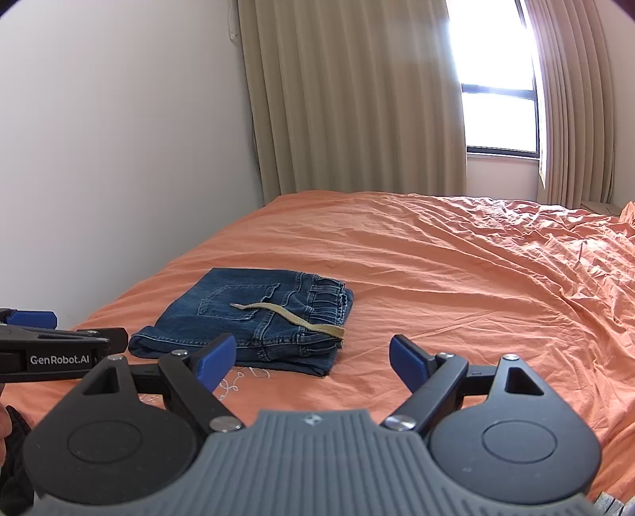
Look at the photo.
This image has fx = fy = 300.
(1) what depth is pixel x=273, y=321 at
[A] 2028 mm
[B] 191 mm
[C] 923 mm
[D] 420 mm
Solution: D
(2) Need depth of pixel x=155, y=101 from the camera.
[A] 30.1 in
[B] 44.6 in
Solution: B
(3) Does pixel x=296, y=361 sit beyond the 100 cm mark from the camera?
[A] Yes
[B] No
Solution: B
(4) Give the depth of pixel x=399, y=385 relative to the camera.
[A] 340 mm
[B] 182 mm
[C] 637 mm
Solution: A
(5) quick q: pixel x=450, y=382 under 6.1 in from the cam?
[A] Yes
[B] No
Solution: A
